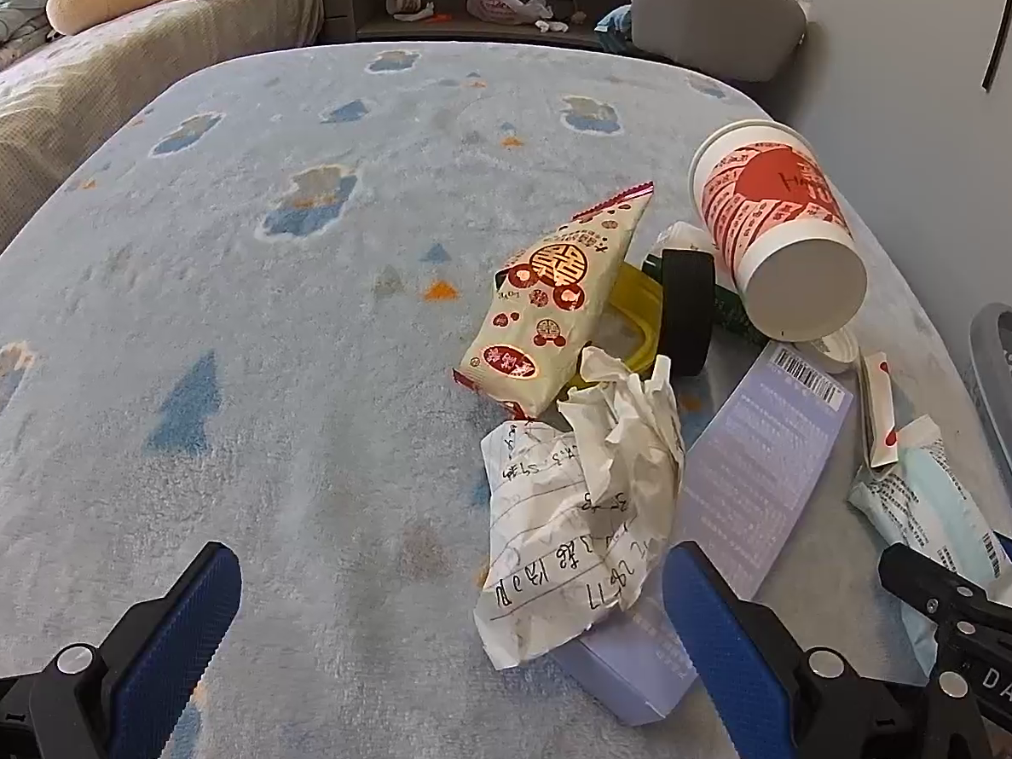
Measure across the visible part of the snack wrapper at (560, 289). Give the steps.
Real size: about 4.0 cm
Edges: (505, 265), (604, 309)
Size in pixels = sqrt((604 - 505)^2 + (309 - 265)^2) = 108 px
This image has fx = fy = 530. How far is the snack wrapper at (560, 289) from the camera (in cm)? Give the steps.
Distance from the camera = focal length * real size / size in pixels = 530 * 4.0 / 108 = 19.6 cm
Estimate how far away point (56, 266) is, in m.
0.27
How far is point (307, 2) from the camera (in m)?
1.08
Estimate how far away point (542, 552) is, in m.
0.12
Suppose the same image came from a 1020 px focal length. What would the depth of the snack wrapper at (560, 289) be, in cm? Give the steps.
Distance from the camera = focal length * real size / size in pixels = 1020 * 4.0 / 108 = 37.8 cm
